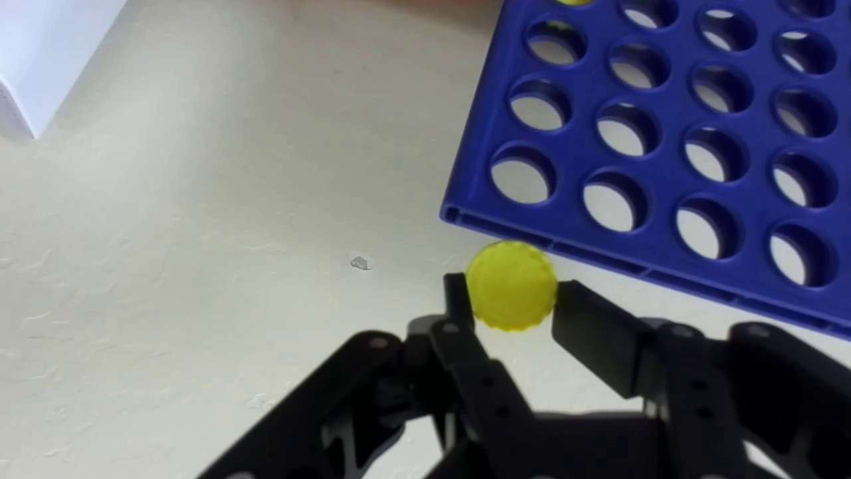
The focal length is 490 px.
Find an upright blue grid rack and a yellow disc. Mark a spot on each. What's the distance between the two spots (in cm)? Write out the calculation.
Upright blue grid rack: at (468, 189), depth ≈ 17.3 cm
Yellow disc: at (510, 286), depth ≈ 16.6 cm
Offset across the image ≈ 3.7 cm
Depth offset = 17.3 − 16.6 = 0.7 cm
Straight-line distance = √(offset across the image² + depth offset²) = √(3.7² + 0.7²) = 3.8 cm
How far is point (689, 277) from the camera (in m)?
0.17
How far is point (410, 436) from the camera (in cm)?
32.0
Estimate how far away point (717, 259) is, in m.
0.18
